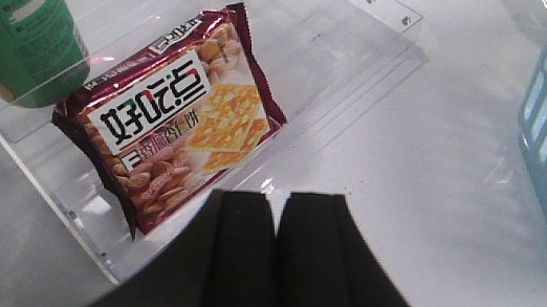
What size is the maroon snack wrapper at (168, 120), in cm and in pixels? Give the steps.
True span ≈ 13.6 cm
Opposite edges: (97, 171), (255, 60)
Span in pixels = √((255 - 97)² + (171 - 60)²) = 193 px
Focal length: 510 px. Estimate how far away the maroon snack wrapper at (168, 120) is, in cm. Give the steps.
Depth = focal length × true span / span in pixels = 510 × 13.6 / 193 = 35.9 cm
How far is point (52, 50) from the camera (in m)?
0.32
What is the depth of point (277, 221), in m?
0.40
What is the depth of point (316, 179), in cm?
42.0
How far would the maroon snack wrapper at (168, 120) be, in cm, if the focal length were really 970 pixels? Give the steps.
Depth = focal length × true span / span in pixels = 970 × 13.6 / 193 = 68.4 cm
